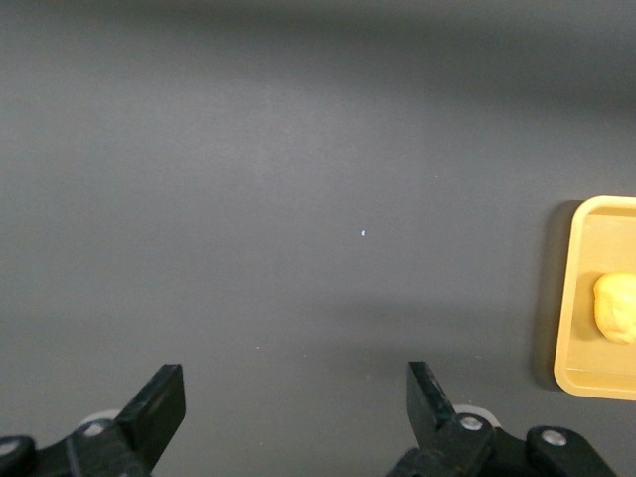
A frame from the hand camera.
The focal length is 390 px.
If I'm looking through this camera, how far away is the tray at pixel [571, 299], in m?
Approximately 0.504 m.
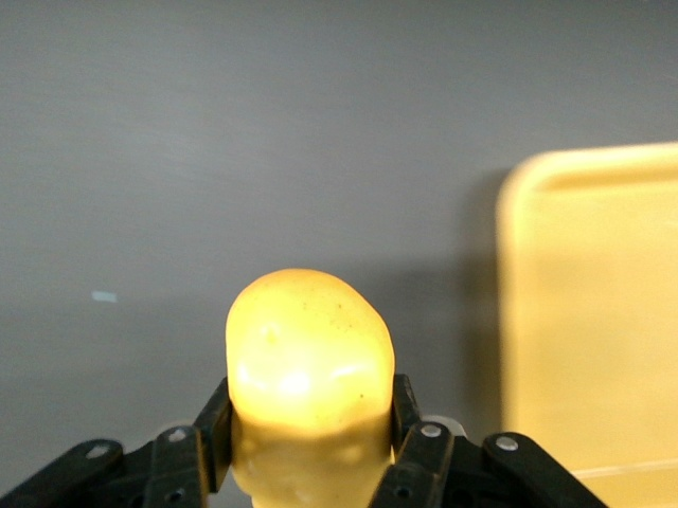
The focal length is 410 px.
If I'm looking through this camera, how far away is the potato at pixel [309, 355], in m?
Approximately 0.126 m.
